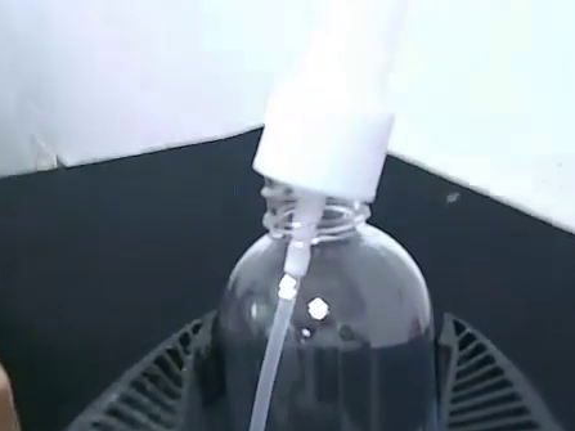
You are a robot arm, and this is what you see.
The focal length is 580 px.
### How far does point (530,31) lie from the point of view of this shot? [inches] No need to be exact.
It's 14 in away.

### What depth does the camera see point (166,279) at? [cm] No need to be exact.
28 cm from the camera.

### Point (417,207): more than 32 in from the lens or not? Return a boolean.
False

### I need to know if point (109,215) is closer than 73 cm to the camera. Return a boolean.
True

